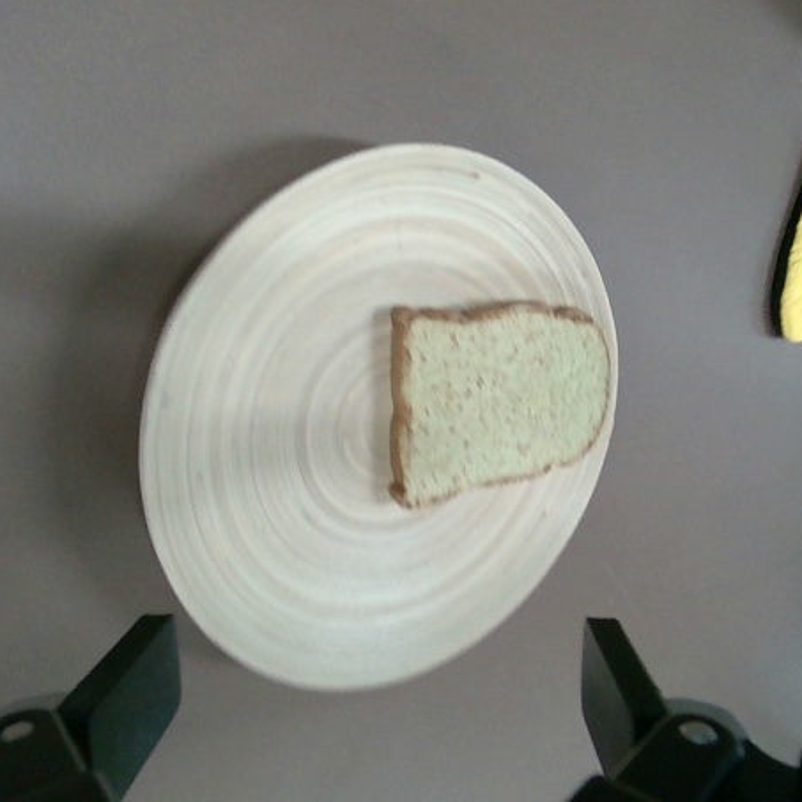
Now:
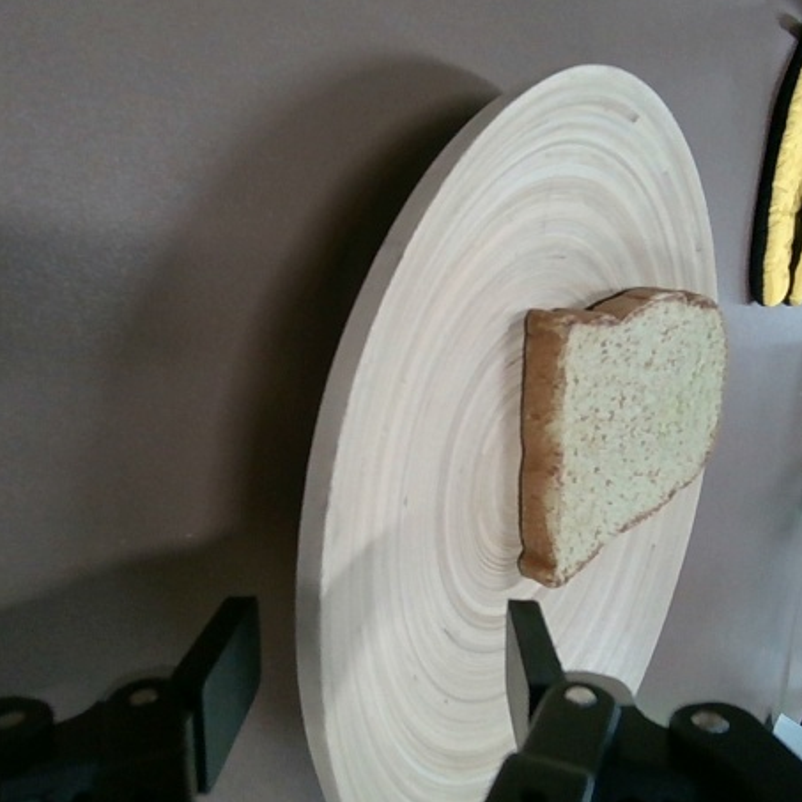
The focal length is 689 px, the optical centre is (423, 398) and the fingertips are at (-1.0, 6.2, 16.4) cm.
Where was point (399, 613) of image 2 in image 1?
[252, 484]
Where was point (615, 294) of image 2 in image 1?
[495, 303]
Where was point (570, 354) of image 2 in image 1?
[414, 338]
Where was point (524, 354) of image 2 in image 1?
[392, 336]
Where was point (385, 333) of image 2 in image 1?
[207, 302]
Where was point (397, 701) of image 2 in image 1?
[243, 543]
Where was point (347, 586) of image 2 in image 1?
[187, 445]
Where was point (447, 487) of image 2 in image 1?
[308, 415]
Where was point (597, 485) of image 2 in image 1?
[453, 442]
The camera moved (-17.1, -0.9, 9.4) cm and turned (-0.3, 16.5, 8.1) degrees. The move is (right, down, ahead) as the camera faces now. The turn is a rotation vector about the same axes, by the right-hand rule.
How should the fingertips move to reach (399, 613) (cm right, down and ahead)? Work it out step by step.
In image 1: (252, 484)
Lens distortion: small
Without the rotation = (252, 484) rotated by (0.3, -16.5, -8.1) degrees = (35, 532)
Shift in x = 35 - 399 = -364 px
Pixels from centre = 35 - 423 = -388 px
Depth = (focal length * move right - pixels from centre * move ahead) / shift = (689 * (-17.1) - (-388) * 9.4) / (-364) = (-11781.9 - (-3647.2)) / (-364) = -8134.7 / (-364) = 22.3 cm
Right of the camera = (x - centre x) * depth / focal length = (399 - 423) * 22.3 / 689 = -0.8 cm
Down from the camera = (y - centre y) * depth / focal length = (613 - 398) * 22.3 / 689 = 7.0 cm
Offset = (right, down, depth) - fingertips = (-0.8, 7.0, 22.3) - (-1.0, 6.2, 16.4) = (0.2, 0.8, 5.9) cm
Between the fingers? no
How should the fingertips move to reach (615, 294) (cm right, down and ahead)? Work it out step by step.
In image 1: (495, 303)
Lens distortion: small
Without the rotation = (495, 303) rotated by (0.3, -16.5, -8.1) degrees = (281, 303)
Shift in x = 281 - 615 = -334 px
Pixels from centre = 281 - 423 = -142 px
Depth = (focal length * move right - pixels from centre * move ahead) / shift = (689 * (-17.1) - (-142) * 9.4) / (-334) = (-11781.9 - (-1334.8)) / (-334) = -10447.1 / (-334) = 31.3 cm
Right of the camera = (x - centre x) * depth / focal length = (615 - 423) * 31.3 / 689 = 8.7 cm
Down from the camera = (y - centre y) * depth / focal length = (294 - 398) * 31.3 / 689 = -4.7 cm
Offset = (right, down, depth) - fingertips = (8.7, -4.7, 31.3) - (-1.0, 6.2, 16.4) = (9.7, -10.9, 14.9) cm
Between the fingers? no
